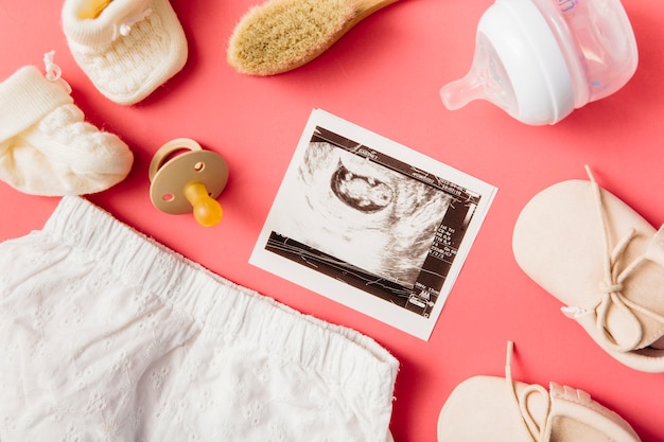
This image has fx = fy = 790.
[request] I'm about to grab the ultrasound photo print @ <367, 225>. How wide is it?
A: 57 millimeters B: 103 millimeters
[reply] B
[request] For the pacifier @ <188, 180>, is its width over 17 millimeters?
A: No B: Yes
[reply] B
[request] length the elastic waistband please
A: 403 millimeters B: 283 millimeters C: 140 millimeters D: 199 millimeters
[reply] D
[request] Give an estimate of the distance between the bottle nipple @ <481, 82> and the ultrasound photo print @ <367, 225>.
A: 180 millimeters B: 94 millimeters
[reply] B
